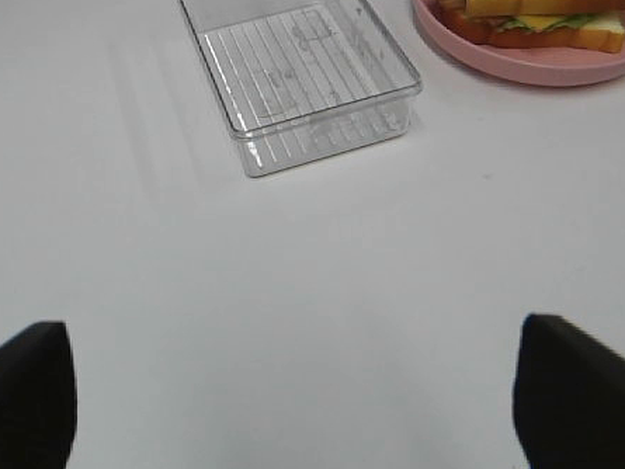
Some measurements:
### The surface at (618, 87) to the surface at (525, 187), how far (centimetres)?
12.7 centimeters

### The surface at (507, 378) to the surface at (488, 65), how far (centimetres)?
24.2 centimeters

### The surface at (454, 156) to the surface at (131, 40), how far (centimetres)?
28.7 centimeters

### At what distance from the camera does the surface at (131, 40) appear (centimetres)?
56.9 centimeters

### Now determine: the surface at (525, 187) or the surface at (507, 378), which is farther from the camera?
The surface at (525, 187)

### is the surface at (488, 65) further away than 21 centimeters from cam
Answer yes or no.
Yes

### Distance of the surface at (561, 7) from the lens (centimetres)?
50.9 centimeters

### At what distance from the camera does the surface at (618, 87) appear (centimetres)?
51.7 centimeters

